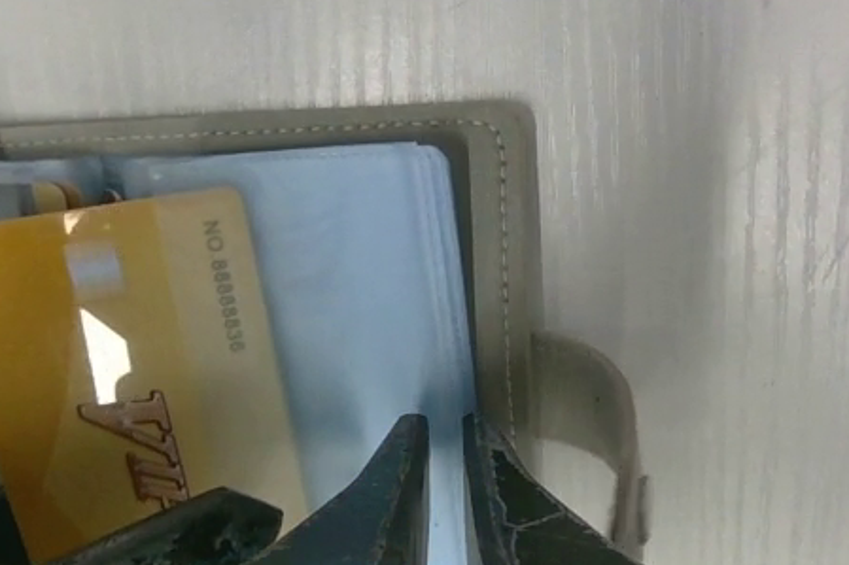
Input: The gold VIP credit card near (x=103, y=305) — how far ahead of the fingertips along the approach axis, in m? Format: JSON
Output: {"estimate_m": 0.021}
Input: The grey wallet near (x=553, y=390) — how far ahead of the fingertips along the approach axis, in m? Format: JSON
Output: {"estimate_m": 0.008}
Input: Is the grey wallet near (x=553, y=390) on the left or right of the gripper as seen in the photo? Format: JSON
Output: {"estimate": "right"}
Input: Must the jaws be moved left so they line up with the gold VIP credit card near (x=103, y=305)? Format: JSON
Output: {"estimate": true}
